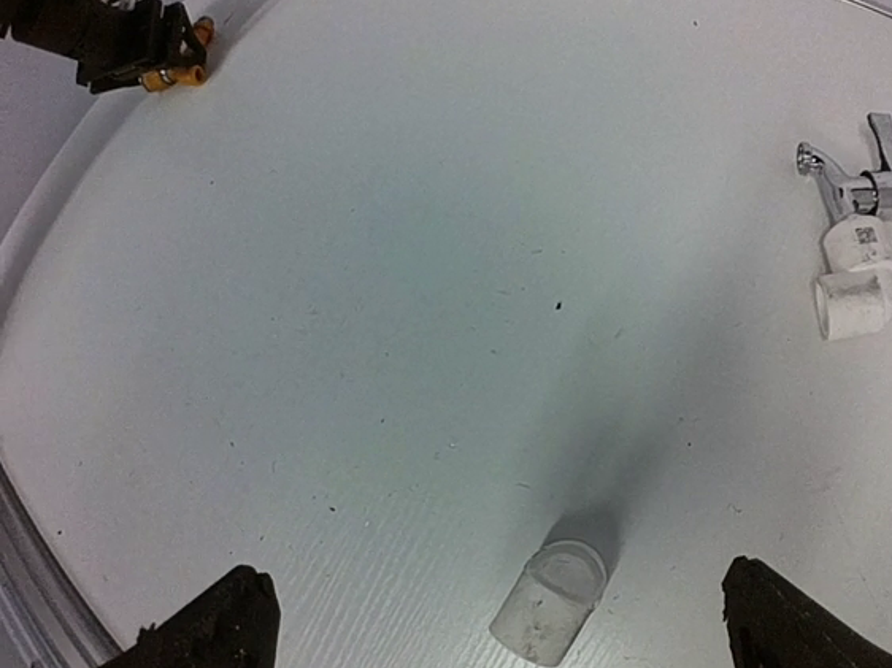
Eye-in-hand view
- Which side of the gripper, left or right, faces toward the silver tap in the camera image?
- right
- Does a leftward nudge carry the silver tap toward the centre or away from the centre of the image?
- toward the centre
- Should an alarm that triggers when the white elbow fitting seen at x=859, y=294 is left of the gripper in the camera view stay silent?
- yes
